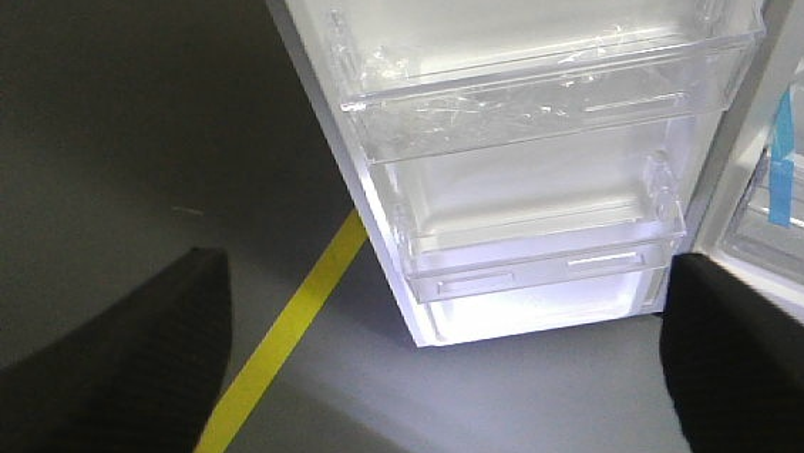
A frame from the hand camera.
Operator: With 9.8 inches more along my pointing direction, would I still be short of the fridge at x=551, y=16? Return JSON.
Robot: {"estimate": true}
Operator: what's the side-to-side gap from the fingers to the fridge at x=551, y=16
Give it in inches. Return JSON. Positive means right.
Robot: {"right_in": 3.1}
